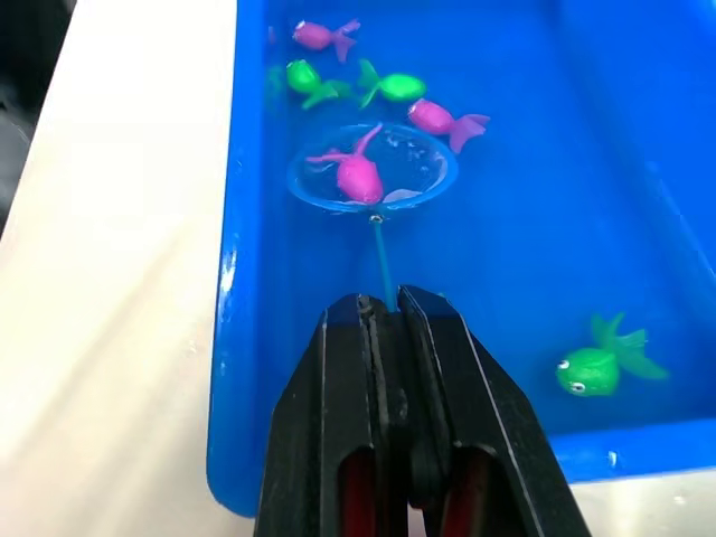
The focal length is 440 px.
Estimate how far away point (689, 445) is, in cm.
9.7
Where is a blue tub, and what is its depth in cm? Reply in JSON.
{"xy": [583, 81], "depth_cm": 22.7}
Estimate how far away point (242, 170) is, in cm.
12.9
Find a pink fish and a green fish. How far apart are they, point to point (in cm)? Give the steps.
Pink fish: at (429, 116), depth ~ 20.9 cm
Green fish: at (587, 371), depth ~ 15.0 cm
Gap in the image plane ~ 11.7 cm
Depth gap = 20.9 - 15.0 = 5.9 cm
Straight-line distance = sqrt(gap in the image plane**2 + depth gap**2) = sqrt(11.7**2 + 5.9**2) = 13.1 cm
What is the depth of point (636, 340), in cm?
16.5
